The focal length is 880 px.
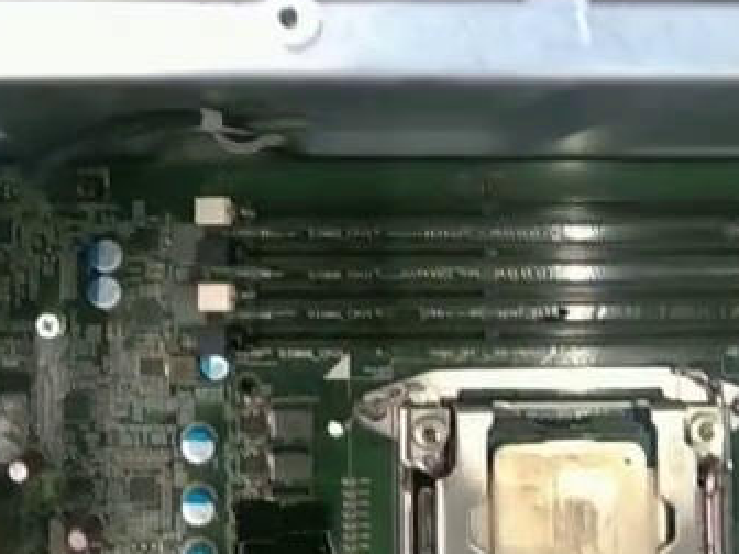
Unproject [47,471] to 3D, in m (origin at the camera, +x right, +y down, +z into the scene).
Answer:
(-0.080, 0.049, 0.213)

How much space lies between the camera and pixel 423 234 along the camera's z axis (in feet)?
0.741

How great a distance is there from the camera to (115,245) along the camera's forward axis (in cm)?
20.6

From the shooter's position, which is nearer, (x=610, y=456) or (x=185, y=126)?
(x=185, y=126)

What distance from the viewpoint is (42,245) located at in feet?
0.691

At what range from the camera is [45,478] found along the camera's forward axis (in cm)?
21.3

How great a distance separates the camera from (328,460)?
225 mm

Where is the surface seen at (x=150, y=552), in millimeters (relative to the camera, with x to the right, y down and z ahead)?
(-55, 69, 218)

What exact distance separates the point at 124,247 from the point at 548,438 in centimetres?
11.5

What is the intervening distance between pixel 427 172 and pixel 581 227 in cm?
4.2

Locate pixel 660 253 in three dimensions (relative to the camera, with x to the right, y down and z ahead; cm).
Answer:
(7.3, -0.6, 23.6)

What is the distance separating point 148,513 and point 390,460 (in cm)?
6.2

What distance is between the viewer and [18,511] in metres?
0.212

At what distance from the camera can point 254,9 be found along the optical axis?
7.1 centimetres

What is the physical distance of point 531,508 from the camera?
0.741 ft

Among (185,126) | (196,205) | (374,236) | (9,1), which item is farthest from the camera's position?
(374,236)

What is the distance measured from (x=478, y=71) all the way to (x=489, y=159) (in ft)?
0.501

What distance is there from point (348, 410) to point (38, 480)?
3.13 inches

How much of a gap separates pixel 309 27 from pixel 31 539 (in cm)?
18.3

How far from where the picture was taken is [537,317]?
0.232m

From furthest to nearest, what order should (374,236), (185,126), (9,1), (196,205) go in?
(374,236) > (196,205) > (185,126) > (9,1)

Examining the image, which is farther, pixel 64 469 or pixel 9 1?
pixel 64 469

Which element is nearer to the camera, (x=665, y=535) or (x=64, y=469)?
(x=64, y=469)
